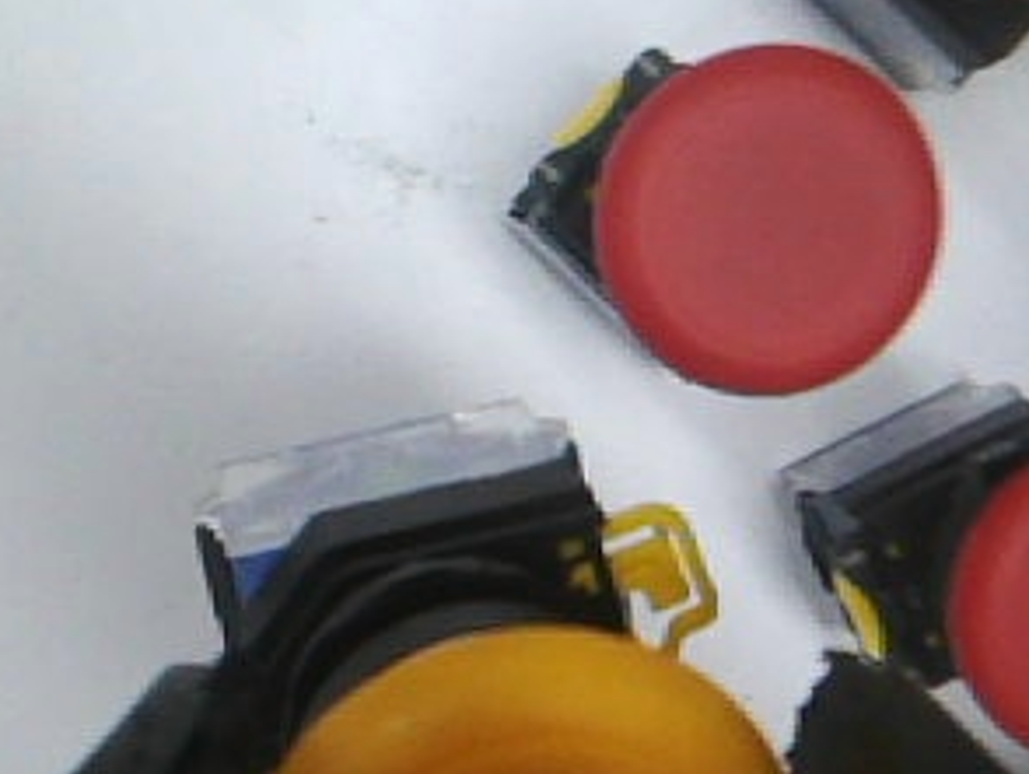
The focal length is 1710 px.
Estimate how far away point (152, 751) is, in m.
0.11
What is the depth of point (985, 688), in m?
0.20
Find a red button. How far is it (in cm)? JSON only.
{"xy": [764, 187], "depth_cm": 18.5}
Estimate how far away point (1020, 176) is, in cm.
26.7
